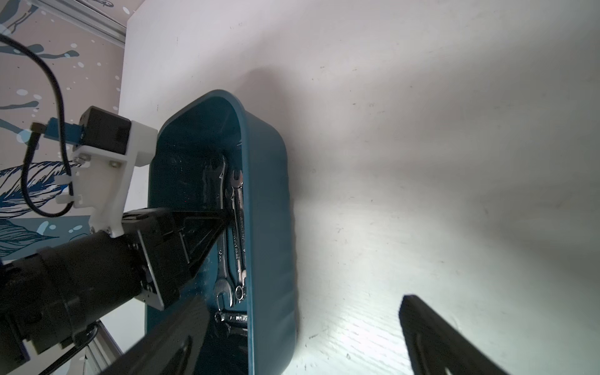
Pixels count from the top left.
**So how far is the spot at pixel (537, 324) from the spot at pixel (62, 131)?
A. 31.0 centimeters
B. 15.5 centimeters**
A.

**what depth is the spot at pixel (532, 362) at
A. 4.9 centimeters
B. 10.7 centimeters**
B.

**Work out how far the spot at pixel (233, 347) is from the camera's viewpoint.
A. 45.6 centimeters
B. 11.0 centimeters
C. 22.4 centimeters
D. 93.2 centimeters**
C.

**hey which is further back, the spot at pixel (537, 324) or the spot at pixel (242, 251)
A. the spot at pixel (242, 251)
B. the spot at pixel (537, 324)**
A.

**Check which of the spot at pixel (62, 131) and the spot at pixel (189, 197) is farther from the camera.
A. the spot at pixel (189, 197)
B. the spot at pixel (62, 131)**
A.

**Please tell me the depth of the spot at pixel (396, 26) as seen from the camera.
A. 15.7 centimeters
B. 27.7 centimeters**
A.

